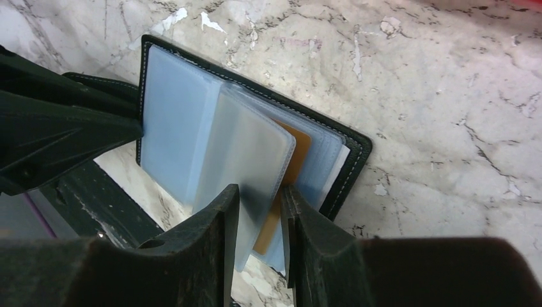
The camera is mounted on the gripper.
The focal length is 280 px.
Input: How far should the end effector advance along its axis to be level with the tan credit card in centimetres?
Output: 0.7 centimeters.
Input: How far do the fingertips need to slide left or right to match up with the tan credit card in centimetres?
Output: Right 1.7 centimeters.
